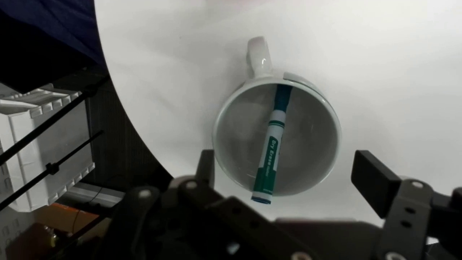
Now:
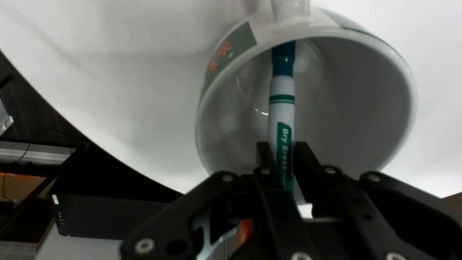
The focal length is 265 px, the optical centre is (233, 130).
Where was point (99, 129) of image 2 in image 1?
[161, 149]
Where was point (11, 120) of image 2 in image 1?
[93, 166]
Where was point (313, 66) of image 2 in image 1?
[300, 111]
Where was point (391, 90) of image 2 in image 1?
[326, 116]
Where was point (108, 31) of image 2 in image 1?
[176, 87]
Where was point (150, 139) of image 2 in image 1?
[192, 159]
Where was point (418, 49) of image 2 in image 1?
[378, 102]
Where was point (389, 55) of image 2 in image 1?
[310, 92]
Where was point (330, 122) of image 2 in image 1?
[309, 147]
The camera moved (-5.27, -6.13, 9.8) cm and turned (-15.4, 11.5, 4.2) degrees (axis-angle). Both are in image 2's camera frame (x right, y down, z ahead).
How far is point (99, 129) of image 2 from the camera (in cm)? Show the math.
Match in image 1: (161, 149)
Lens distortion: small
With the camera's turn undone = (161, 149) rotated by (15.4, -11.5, -4.2) degrees = (97, 83)
Shift in y = 83 - 129 = -46 px
Pixels from centre = 83 - 130 = -47 px
Depth = (focal length * move down - pixels from centre * move ahead) / shift = (265 * (-6.13) - (-47) * 9.8) / (-46) = (-1624.45 - (-460.6)) / (-46) = -1163.85 / (-46) = 25.3 cm
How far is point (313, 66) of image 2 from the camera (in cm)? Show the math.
Match in image 1: (300, 111)
Lens distortion: small
With the camera's turn undone = (300, 111) rotated by (15.4, -11.5, -4.2) degrees = (243, 35)
Shift in x = 243 - 313 = -70 px
Pixels from centre = 243 - 233 = 10 px
Depth = (focal length * move right - pixels from centre * move ahead) / shift = (265 * (-5.27) - 10 * 9.8) / (-70) = (-1396.55 - 98) / (-70) = -1494.55 / (-70) = 21.4 cm
